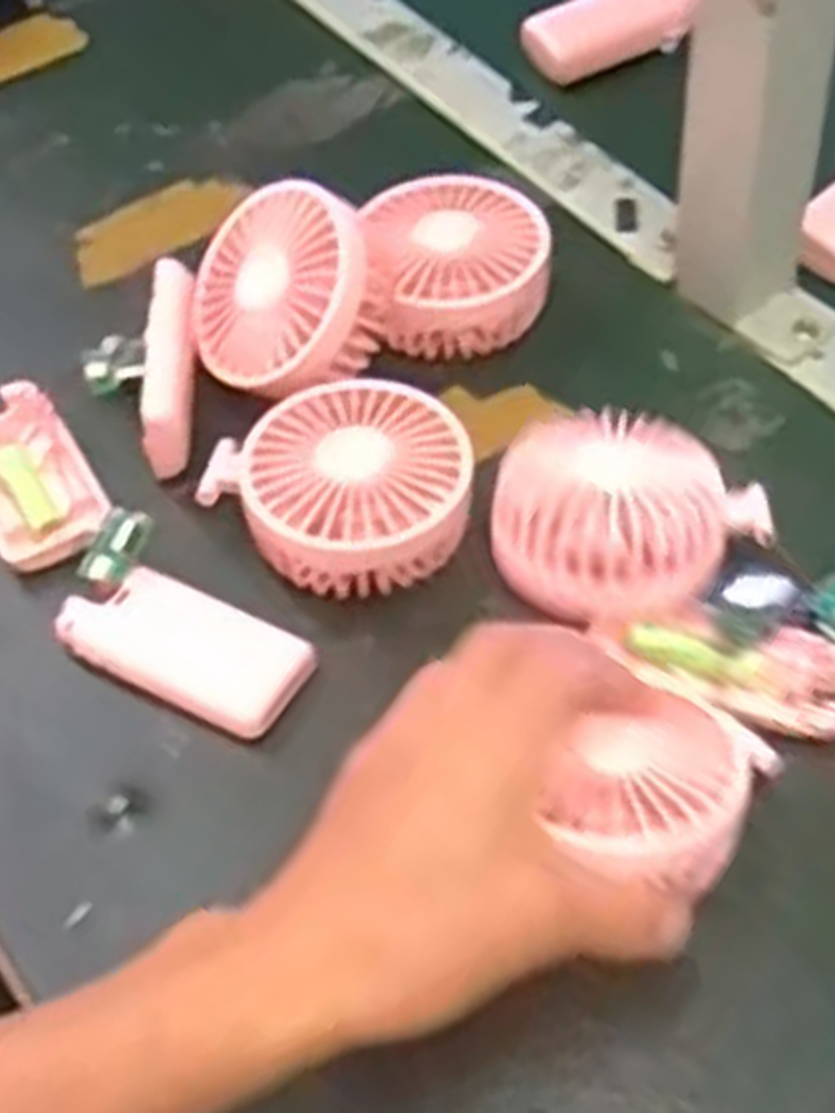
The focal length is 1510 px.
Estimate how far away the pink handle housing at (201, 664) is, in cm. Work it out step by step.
Endpoints: (70, 596), (289, 704)
True size ≈ 9.0 cm
Apparent size = √((289 − 70)² + (704 − 596)²) = 244 px
Depth = focal length × true size ÷ apparent size = 1510 × 9.0 ÷ 244 = 55.7 cm
